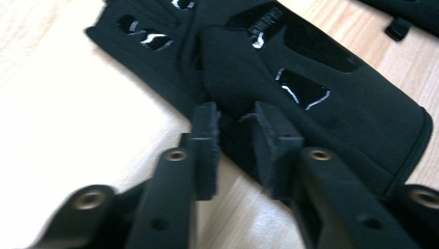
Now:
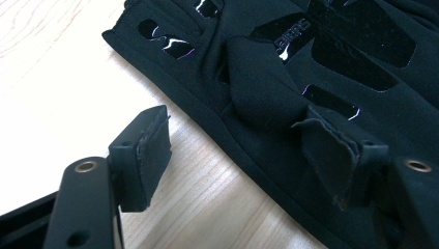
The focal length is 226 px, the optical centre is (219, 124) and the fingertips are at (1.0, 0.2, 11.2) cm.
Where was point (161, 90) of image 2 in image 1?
[144, 82]
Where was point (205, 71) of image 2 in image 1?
[182, 60]
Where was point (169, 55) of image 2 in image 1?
[147, 48]
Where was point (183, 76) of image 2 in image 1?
[162, 66]
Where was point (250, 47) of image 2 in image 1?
[224, 36]
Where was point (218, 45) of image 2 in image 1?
[194, 35]
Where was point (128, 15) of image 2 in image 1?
[108, 11]
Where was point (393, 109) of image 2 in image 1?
[358, 89]
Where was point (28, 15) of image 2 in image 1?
[8, 22]
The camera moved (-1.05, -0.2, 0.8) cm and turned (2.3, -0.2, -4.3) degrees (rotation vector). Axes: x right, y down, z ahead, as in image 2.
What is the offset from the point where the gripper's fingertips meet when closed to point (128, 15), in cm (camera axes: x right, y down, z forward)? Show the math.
Same point in image 1: (108, 11)
Lens distortion: small
Without the rotation = (108, 11) rotated by (-2.3, 0.2, 4.3) degrees = (119, 15)
Parallax in x = 119 − 128 = -9 px, too small to triangulate
Depth by eye ≈ 11.5 cm
Right of the camera = (x − centre x) × depth ÷ focal length = (128 − 219) × 11.5 ÷ 226 = -4.6 cm
Down from the camera = (y − centre y) × depth ÷ focal length = (15 − 124) × 11.5 ÷ 226 = -5.5 cm
From the fingertips = (right, down, depth) − fingertips = (-4.6, -5.5, 11.5) − (1.0, 0.2, 11.2) = (-5.6, -5.7, 0.3) cm
Between the fingers? no
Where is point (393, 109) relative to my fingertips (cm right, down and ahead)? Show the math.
Same point in image 1: (358, 89)
Lens distortion: small
Without the rotation = (358, 89) rotated by (-2.3, 0.2, 4.3) degrees = (360, 109)
Parallax in x = 360 − 393 = -33 px
Pixels from centre = 360 − 219 = 141 px
Depth = (focal length × move right − pixels from centre × move ahead) ÷ parallax = (226 × (-1.05) − 141 × 0.8) ÷ (-33) = (-237.3 − 112.8) ÷ (-33) = -350.1 ÷ (-33) = 10.6 cm
Right of the camera = (x − centre x) × depth ÷ focal length = (393 − 219) × 10.6 ÷ 226 = 8.2 cm
Down from the camera = (y − centre y) × depth ÷ focal length = (109 − 124) × 10.6 ÷ 226 = -0.7 cm
From the fingertips = (right, down, depth) − fingertips = (8.2, -0.7, 10.6) − (1.0, 0.2, 11.2) = (7.2, -0.9, -0.6) cm
Between the fingers? no
